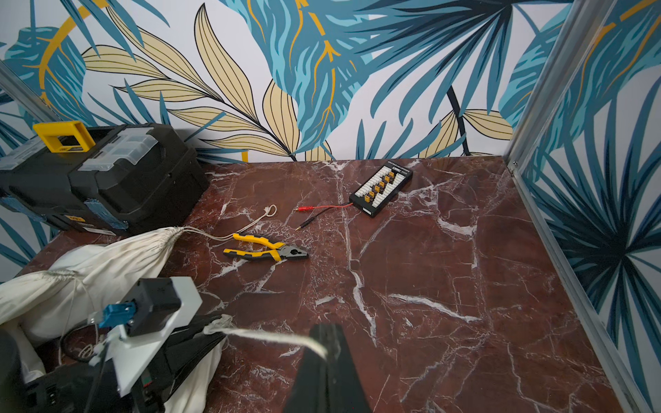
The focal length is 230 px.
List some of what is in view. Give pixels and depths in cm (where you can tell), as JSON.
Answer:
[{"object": "bag", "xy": [107, 257], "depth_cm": 39.9}, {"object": "cord", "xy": [272, 335]}]

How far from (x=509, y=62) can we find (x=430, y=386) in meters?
0.53

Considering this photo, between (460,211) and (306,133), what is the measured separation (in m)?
0.39

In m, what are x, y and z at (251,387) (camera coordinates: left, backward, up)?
(0.106, -0.336, -0.249)

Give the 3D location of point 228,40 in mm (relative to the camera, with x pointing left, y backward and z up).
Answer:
(194, -468, 305)

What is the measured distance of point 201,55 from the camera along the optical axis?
19.41 inches

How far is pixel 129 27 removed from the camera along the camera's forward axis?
47.3cm

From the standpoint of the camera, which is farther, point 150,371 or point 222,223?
point 222,223

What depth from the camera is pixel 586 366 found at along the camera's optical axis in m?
0.29

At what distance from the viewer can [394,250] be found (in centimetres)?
43.1

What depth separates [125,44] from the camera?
497 millimetres

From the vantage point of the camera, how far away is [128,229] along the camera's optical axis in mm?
496

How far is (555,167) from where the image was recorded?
0.44 metres

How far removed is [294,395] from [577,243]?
555 mm

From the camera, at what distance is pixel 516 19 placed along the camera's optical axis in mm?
387

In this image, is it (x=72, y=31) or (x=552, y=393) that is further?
(x=72, y=31)

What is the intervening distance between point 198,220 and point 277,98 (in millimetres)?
332

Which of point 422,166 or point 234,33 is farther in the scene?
point 422,166
